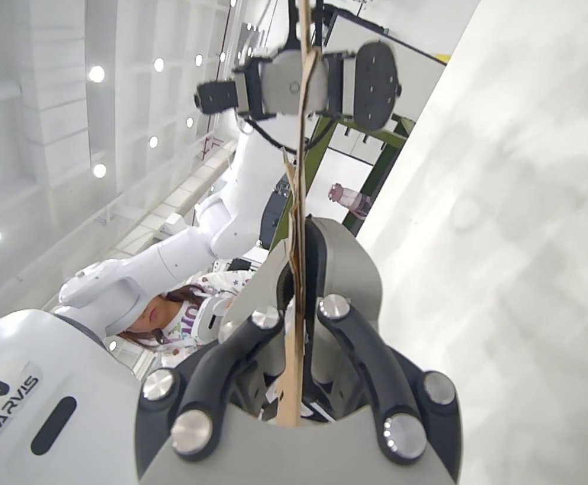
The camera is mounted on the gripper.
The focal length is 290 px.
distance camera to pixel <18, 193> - 389.5 cm.
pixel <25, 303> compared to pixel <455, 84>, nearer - Pixel <455, 84>.
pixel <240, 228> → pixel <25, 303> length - 541.8 cm.
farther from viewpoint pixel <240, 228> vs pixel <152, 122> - Pixel <152, 122>.
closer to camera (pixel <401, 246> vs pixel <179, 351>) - Pixel <401, 246>.
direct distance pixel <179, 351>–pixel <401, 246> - 79.6 cm.
